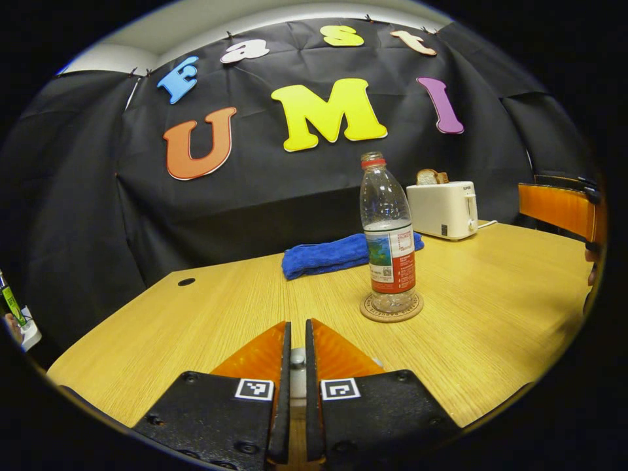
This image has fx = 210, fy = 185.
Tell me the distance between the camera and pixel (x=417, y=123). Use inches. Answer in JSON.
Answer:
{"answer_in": 21.7}
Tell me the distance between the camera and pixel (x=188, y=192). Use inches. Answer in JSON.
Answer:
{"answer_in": 23.2}
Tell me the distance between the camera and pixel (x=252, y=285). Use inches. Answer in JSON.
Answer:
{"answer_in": 16.4}
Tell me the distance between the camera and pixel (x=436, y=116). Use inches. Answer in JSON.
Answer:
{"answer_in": 20.9}
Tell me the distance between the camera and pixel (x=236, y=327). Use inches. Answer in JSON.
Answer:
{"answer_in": 10.1}
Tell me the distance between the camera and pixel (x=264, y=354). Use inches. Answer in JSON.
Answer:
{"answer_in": 3.8}
